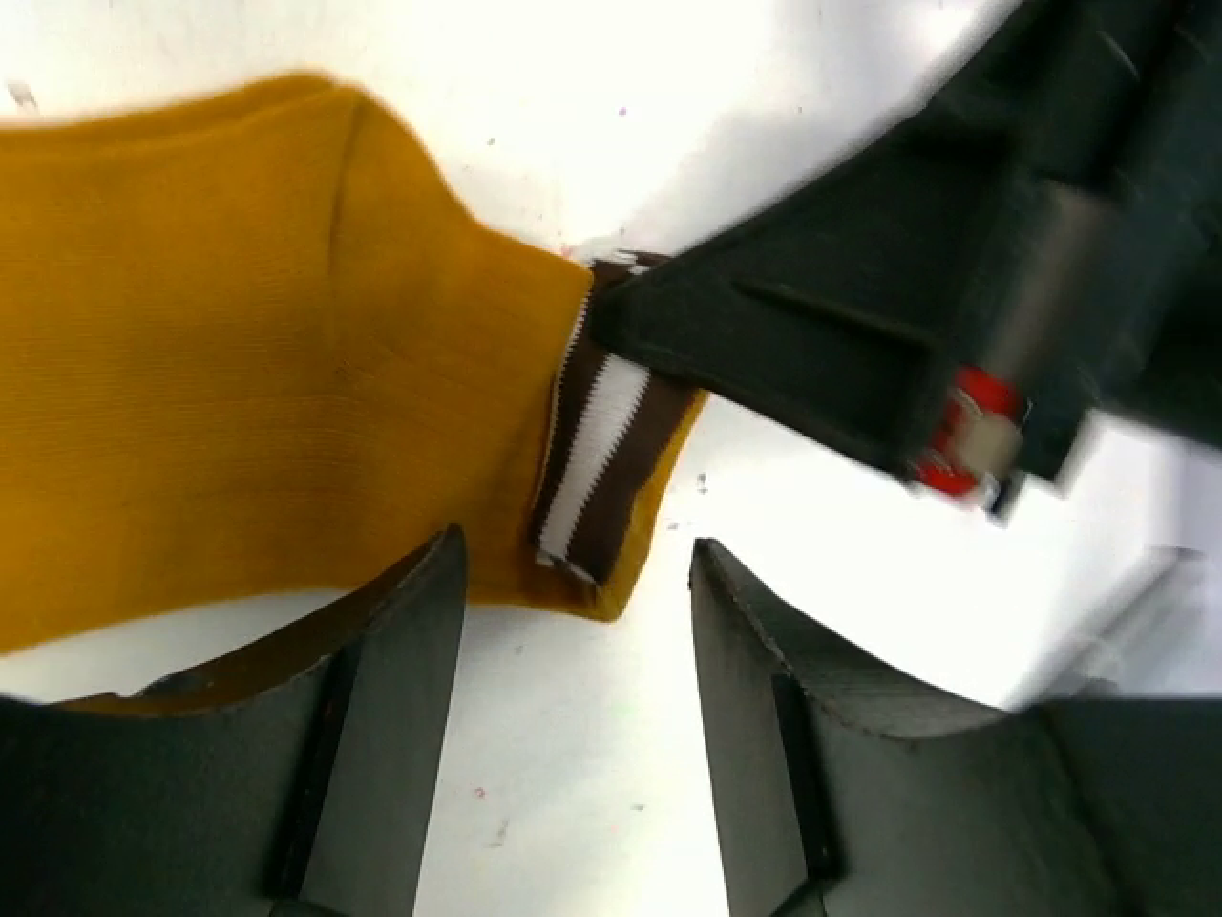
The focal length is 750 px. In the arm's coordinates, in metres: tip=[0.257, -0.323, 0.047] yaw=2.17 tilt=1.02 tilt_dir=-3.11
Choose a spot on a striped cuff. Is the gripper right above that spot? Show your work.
Striped cuff: at (617, 415)
Going straight down, the gripper lands at: (493, 530)
Offset right in the image: about 0.022 m
Offset up in the image: about 0.026 m
Image right, in the arm's axes = (cos(yaw), sin(yaw)) = (cos(2.17), sin(2.17)) = (-0.564, 0.826)
Image up, in the arm's axes = (-sin(yaw), cos(yaw)) = (-0.826, -0.564)
Move = offset right * image right + offset up * image up = 0.022 * (-0.564, 0.826) + 0.026 * (-0.826, -0.564) = (-0.034, 0.004) m
Goal = tip + move = (0.257, -0.323) + (-0.034, 0.004) = (0.223, -0.319) m
Length of the move = sqrt((-0.034)^2 + 0.004^2) = 0.034 m
Lined up (within 0.02 m)? 0.034 >= 0.02, so no
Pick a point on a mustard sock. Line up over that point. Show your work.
Mustard sock: at (277, 367)
Going straight down, the gripper lands at: (493, 530)
Offset right in the image: about -0.048 m
Offset up in the image: about 0.035 m
Image right, in the arm's axes = (cos(yaw), sin(yaw)) = (cos(2.17), sin(2.17)) = (-0.564, 0.826)
Image up, in the arm's axes = (-sin(yaw), cos(yaw)) = (-0.826, -0.564)
Move = offset right * image right + offset up * image up = -0.048 * (-0.564, 0.826) + 0.035 * (-0.826, -0.564) = (-0.002, -0.059) m
Goal = tip + move = (0.257, -0.323) + (-0.002, -0.059) = (0.255, -0.382) m
Length of the move = sqrt((-0.002)^2 + (-0.059)^2) = 0.059 m
Lined up before moving (within 0.02 m)? 0.059 >= 0.02, so no
